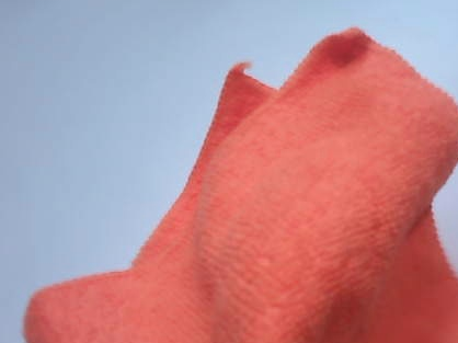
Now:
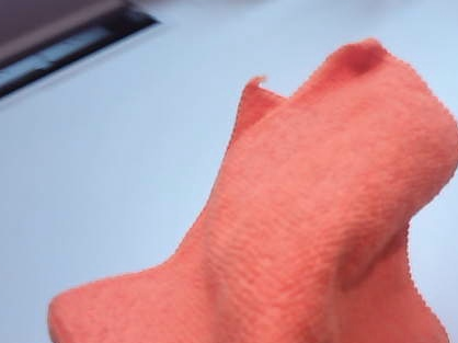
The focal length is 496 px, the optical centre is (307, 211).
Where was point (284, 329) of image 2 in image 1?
moved
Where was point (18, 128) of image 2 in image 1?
out of view
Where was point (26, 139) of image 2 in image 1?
out of view
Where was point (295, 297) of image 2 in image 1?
moved
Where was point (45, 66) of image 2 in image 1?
out of view
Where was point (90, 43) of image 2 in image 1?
out of view
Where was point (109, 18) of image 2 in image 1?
out of view
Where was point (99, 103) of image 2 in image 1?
out of view
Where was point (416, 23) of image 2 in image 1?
out of view
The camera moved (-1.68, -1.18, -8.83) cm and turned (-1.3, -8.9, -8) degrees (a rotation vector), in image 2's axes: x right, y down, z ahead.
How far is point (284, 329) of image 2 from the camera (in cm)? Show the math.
In image 1: it moved, so can't triangulate
Depth ≈ 8.6 cm
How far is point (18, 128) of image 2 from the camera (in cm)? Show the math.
In image 1: out of view, so can't triangulate
Depth ≈ 41.0 cm
